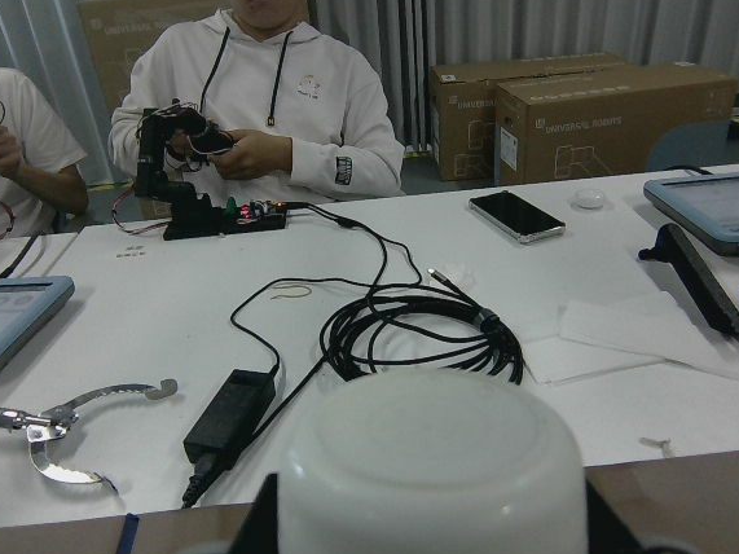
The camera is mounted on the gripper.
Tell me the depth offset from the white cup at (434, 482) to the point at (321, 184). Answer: The point at (321, 184) sits 111.6 cm further back.
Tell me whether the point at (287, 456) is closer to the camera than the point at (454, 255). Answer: yep
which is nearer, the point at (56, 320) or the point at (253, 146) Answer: That's the point at (56, 320).
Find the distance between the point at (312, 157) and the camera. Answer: Estimated at 119.8 cm.
